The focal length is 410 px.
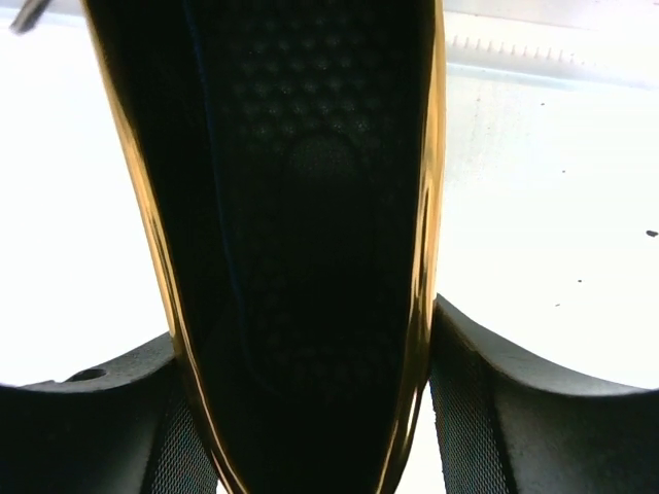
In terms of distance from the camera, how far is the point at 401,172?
143mm

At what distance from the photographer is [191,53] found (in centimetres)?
13.6

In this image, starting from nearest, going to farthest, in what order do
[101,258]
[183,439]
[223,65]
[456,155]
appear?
1. [183,439]
2. [223,65]
3. [456,155]
4. [101,258]

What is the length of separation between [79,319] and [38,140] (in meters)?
0.085

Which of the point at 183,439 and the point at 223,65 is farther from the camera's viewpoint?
the point at 223,65

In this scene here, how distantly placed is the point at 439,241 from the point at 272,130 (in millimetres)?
82

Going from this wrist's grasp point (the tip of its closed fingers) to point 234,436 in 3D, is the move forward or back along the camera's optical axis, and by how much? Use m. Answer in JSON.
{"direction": "back", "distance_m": 0.032}

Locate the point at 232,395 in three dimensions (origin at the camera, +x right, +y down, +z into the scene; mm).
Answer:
(-31, 45, 123)

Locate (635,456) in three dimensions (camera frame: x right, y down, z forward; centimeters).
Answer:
(3.4, 2.4, 4.6)

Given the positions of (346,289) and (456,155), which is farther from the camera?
(456,155)

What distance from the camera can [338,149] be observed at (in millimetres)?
142

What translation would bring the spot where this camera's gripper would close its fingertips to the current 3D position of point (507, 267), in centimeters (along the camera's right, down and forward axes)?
(7.6, -1.1, 2.5)

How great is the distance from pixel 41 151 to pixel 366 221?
0.479 ft

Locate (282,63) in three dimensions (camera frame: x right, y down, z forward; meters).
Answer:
(-0.018, -0.065, 0.141)

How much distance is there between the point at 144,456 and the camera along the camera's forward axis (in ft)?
0.232

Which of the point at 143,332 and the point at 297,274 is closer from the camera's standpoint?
the point at 297,274

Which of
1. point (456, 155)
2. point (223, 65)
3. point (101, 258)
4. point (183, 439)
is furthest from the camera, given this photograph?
point (101, 258)

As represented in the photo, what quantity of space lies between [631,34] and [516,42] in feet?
0.131

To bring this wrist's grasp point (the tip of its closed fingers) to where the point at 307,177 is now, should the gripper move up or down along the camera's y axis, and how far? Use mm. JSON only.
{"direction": "up", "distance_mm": 44}

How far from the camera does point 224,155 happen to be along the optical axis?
0.141 m

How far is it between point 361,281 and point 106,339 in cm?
13.8

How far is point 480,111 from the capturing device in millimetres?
158

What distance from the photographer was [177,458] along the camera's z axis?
0.277 ft

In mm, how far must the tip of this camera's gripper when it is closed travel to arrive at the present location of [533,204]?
94

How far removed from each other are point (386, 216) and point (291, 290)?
0.042 metres

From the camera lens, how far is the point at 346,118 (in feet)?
0.465

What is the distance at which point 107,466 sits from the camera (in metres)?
0.063
